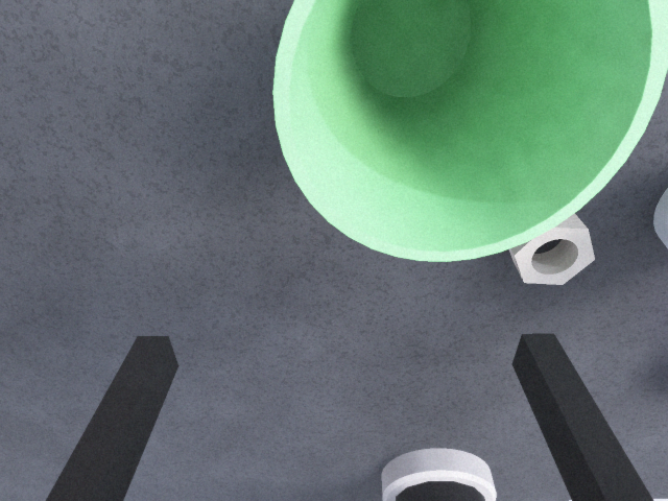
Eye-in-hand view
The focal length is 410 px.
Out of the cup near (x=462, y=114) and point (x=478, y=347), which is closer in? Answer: It's the cup near (x=462, y=114).
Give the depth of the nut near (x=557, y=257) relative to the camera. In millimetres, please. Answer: Roughly 202 mm.
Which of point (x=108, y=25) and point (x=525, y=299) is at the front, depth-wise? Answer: point (x=108, y=25)
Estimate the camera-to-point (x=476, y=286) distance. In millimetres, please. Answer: Approximately 224 mm.
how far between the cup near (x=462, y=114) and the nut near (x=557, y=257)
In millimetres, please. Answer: Close to 105 mm.
